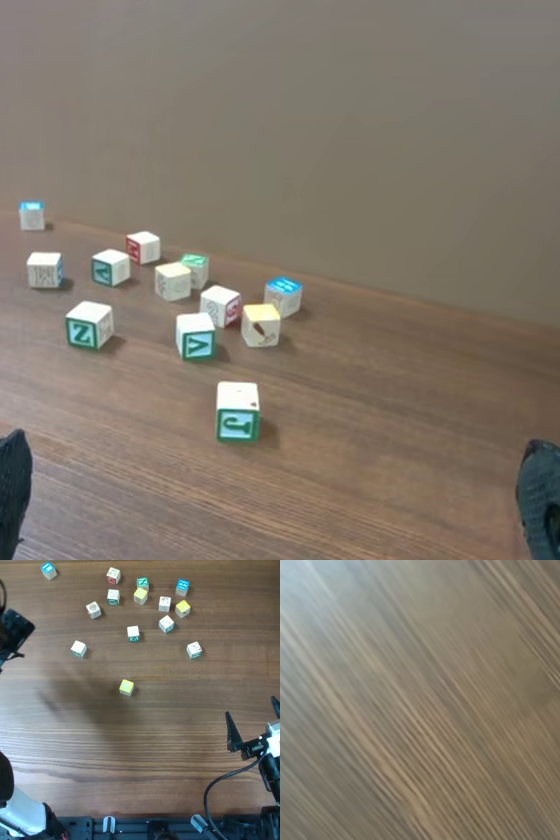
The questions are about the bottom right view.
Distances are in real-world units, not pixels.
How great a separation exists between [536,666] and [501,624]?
27 millimetres

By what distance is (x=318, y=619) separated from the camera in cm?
24.1

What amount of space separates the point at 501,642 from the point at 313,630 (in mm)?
90

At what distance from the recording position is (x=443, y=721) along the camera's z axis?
0.24 m

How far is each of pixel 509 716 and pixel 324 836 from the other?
0.11 metres

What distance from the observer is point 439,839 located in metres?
0.24

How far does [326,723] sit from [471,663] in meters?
0.08

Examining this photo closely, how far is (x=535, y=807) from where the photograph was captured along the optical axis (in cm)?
24.8

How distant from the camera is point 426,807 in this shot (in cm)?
24.5

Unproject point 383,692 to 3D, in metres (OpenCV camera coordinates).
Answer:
(-0.017, -0.003, 0.243)

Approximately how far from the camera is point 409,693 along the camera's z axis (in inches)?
9.60

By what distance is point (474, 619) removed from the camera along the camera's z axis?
0.24 metres

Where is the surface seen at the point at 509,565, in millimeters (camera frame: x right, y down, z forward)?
(44, -66, 246)

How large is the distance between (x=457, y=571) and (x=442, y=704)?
0.212ft

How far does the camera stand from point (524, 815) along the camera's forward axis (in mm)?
247

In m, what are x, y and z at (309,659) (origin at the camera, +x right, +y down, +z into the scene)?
(-0.051, -0.019, 0.241)

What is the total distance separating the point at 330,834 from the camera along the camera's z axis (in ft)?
0.80
